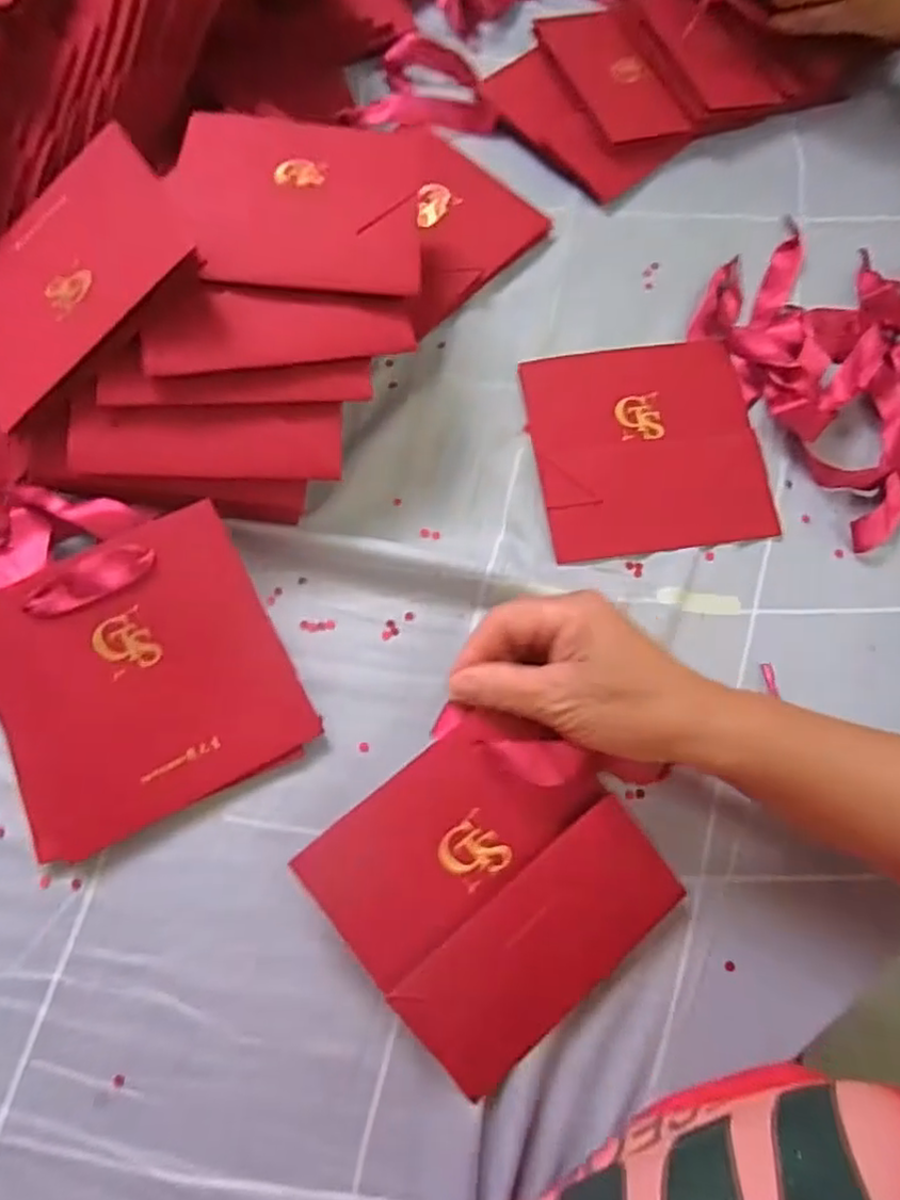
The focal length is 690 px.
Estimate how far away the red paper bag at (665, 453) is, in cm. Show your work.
Edge pixels: (535, 464), (756, 435)
Actual size: about 13.9 cm
Apparent size = sqrt((756 - 535)^2 + (464 - 435)^2) = 223 px
Depth = focal length * actual size / apparent size = 690 * 13.9 / 223 = 43.0 cm
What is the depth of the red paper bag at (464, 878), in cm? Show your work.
Edge pixels: (375, 985), (599, 761)
Actual size: about 14.9 cm
Apparent size = sqrt((599 - 375)^2 + (985 - 761)^2) = 317 px
Depth = focal length * actual size / apparent size = 690 * 14.9 / 317 = 32.4 cm
